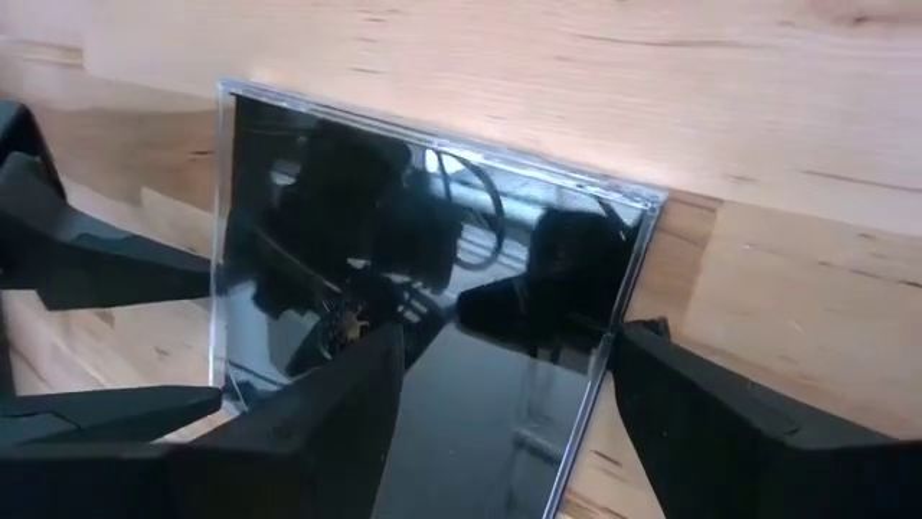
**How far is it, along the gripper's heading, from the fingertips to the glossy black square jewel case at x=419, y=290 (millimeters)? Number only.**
19

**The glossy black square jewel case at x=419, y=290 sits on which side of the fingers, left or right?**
left

